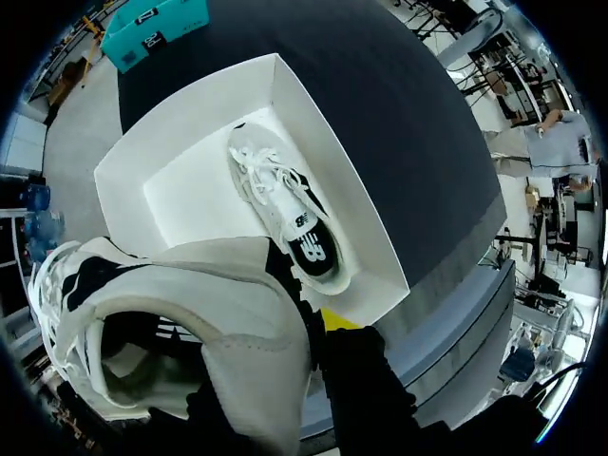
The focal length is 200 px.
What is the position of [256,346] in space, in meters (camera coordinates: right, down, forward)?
(-0.016, 0.041, 0.063)

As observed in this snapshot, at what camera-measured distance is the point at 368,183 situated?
365mm

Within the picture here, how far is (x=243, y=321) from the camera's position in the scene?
0.068 m

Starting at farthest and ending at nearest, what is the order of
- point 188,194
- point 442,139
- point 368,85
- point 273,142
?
point 442,139 > point 368,85 > point 188,194 > point 273,142

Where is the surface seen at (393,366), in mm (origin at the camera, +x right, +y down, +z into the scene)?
(254, 370, 425)

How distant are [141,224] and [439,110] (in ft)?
2.447

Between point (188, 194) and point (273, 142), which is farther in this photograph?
point (188, 194)

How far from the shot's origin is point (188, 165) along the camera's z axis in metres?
0.308

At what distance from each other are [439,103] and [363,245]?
510 millimetres

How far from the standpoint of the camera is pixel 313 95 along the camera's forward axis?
1.103 ft

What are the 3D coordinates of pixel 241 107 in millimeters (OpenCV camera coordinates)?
(-105, -217, 288)

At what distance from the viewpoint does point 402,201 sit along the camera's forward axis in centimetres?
38.1

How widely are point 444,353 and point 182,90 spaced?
0.918 metres

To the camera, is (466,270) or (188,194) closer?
(188,194)

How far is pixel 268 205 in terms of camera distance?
250 mm

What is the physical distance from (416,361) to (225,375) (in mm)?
636

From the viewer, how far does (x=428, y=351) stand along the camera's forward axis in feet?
1.472

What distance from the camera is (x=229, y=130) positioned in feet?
1.037

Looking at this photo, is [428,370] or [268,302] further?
[428,370]

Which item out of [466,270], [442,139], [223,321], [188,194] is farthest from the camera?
[466,270]

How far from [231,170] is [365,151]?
25.6cm

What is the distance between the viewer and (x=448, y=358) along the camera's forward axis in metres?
0.471

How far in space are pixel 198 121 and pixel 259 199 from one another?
178 millimetres
